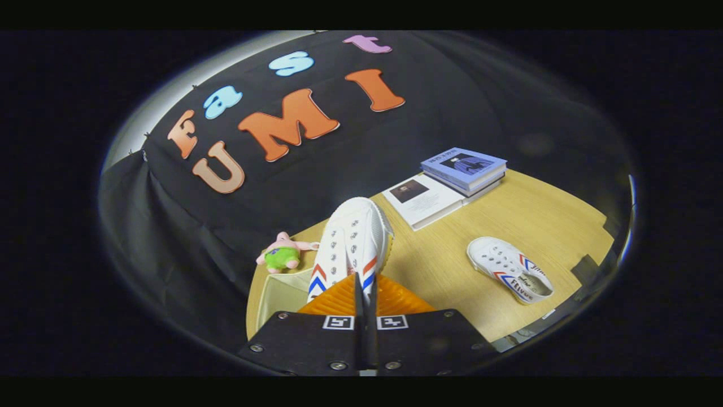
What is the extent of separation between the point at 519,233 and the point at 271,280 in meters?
0.568

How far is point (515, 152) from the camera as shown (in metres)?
0.802

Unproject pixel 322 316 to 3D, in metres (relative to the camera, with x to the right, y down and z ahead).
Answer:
(-0.021, 0.058, 0.073)

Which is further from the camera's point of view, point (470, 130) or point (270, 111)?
point (470, 130)

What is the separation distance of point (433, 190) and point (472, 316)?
0.432 m

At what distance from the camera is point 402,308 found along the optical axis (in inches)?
3.42

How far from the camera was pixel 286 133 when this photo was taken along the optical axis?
688mm

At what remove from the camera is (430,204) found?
0.505 metres

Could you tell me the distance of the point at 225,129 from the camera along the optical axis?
59.9cm

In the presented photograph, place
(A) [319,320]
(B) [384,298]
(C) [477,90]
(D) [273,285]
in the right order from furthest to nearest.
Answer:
(C) [477,90] > (D) [273,285] > (B) [384,298] > (A) [319,320]

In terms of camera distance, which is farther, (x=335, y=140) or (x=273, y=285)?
(x=335, y=140)

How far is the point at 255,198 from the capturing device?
2.689ft

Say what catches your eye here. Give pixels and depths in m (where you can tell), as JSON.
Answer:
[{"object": "black cloth wall", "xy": [452, 107], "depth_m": 0.718}, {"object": "light wooden table", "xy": [542, 226]}]

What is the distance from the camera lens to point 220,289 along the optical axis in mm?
766

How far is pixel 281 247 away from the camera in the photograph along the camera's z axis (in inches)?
23.26

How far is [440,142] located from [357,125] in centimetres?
42.5

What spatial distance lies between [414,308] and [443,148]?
938 mm

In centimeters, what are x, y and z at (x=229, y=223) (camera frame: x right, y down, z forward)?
(-78.8, 8.0, 85.9)
